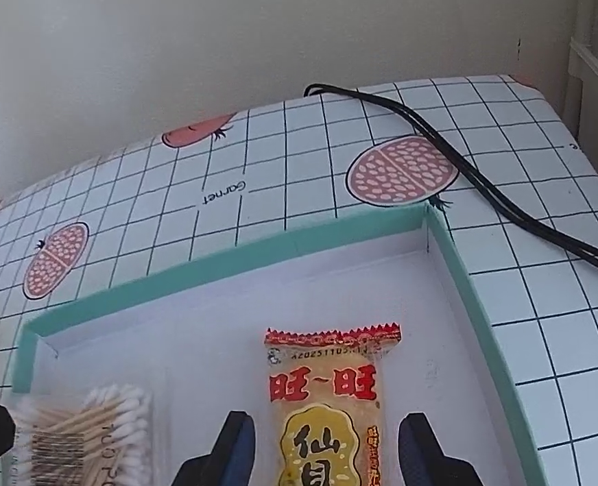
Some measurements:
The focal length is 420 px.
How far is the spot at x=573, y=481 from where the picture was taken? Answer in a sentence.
The spot at x=573, y=481 has a depth from the camera of 0.117 m.
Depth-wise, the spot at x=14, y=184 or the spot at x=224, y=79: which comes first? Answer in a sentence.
Of the spot at x=14, y=184 and the spot at x=224, y=79, the lower depth value goes to the spot at x=224, y=79.
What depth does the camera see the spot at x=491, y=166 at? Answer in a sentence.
The spot at x=491, y=166 lies at roughly 0.232 m from the camera.
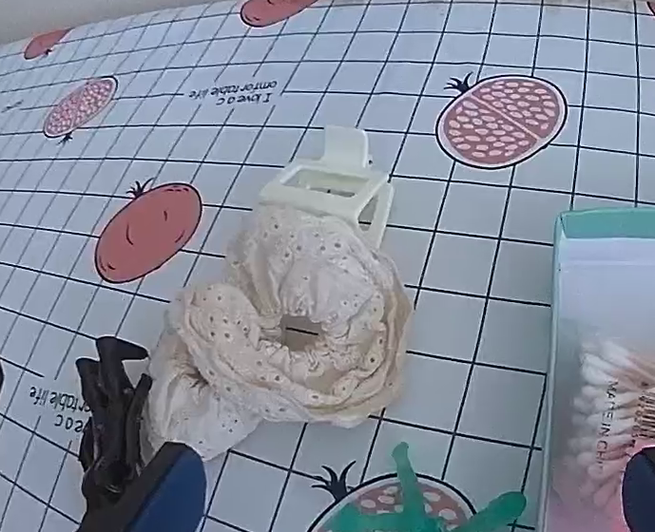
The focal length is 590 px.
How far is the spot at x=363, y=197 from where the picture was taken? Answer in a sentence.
The spot at x=363, y=197 has a depth from the camera of 0.241 m.
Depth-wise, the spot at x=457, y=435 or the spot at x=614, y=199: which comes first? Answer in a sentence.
Of the spot at x=457, y=435 and the spot at x=614, y=199, the lower depth value goes to the spot at x=457, y=435.
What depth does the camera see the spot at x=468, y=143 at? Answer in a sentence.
The spot at x=468, y=143 lies at roughly 0.278 m from the camera.
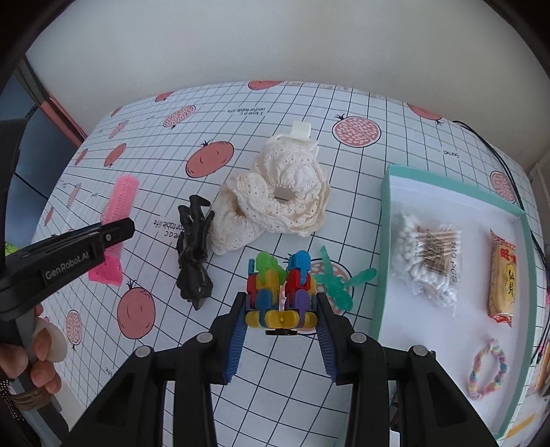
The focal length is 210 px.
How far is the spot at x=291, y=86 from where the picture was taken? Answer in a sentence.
The spot at x=291, y=86 has a depth from the camera of 0.298 m.
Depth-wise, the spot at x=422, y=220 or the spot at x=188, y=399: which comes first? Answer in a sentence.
Of the spot at x=422, y=220 and the spot at x=188, y=399, the lower depth value goes to the spot at x=188, y=399.
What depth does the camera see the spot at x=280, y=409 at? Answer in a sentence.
The spot at x=280, y=409 lies at roughly 0.140 m from the camera.
